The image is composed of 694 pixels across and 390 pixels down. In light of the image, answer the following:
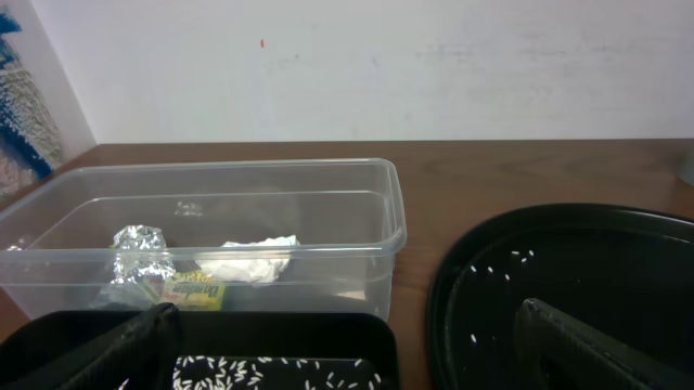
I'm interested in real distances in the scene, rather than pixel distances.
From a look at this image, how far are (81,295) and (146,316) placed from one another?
257 millimetres

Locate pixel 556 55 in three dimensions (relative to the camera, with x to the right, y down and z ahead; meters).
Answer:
(0.308, -0.209, 0.519)

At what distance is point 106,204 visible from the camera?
1.202ft

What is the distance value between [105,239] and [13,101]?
324 millimetres

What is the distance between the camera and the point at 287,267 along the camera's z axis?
0.240m

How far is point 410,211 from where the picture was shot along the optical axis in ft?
1.411

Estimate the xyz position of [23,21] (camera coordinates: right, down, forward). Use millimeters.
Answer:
(-491, -263, 526)

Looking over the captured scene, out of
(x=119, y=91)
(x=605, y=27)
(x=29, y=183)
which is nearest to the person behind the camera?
(x=605, y=27)

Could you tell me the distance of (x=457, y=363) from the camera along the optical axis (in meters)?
0.253

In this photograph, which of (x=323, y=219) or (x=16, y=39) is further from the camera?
(x=16, y=39)

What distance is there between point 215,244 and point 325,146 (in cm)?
27.8

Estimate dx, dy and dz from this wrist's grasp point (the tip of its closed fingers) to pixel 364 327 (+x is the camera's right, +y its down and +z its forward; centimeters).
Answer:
(1.2, 5.8, 14.9)

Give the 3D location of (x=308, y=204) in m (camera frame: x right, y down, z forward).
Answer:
(-0.042, 0.009, 0.358)

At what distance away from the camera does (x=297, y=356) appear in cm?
26.3

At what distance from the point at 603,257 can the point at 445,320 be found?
185mm

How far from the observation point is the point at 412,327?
0.937 ft

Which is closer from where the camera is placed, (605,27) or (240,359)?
(240,359)

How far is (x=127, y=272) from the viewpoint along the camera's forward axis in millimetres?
250

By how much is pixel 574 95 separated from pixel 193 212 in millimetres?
573

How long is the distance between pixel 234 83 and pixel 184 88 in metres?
0.089

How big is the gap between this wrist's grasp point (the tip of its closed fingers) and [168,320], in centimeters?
4.5

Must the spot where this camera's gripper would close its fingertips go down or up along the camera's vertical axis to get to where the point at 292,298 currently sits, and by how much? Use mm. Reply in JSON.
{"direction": "down", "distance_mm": 41}

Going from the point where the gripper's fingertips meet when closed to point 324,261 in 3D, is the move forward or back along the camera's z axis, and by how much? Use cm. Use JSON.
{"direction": "forward", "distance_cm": 14.0}

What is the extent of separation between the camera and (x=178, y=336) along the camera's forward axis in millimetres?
94

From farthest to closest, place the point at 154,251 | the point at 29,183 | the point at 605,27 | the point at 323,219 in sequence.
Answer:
the point at 29,183 → the point at 605,27 → the point at 323,219 → the point at 154,251

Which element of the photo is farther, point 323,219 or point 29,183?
point 29,183

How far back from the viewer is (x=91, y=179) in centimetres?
35.2
